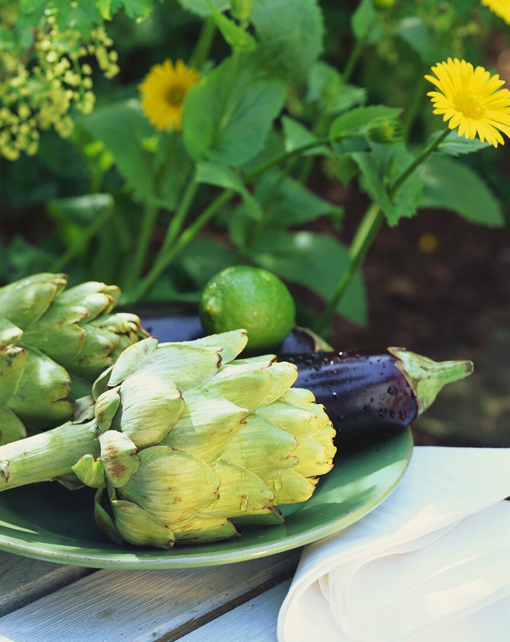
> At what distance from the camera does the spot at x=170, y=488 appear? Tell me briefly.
Approximately 0.600 meters.
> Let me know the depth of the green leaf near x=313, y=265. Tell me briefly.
Close to 1.038 meters.
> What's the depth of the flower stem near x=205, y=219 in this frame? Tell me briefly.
0.916 meters from the camera.
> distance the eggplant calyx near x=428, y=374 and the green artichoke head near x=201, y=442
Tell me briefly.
Straight line: 0.177 meters.
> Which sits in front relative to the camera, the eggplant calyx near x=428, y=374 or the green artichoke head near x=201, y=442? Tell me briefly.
Pretty sure it's the green artichoke head.
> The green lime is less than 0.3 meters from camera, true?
No
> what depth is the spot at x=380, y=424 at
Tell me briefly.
Roughly 0.706 meters from the viewpoint.
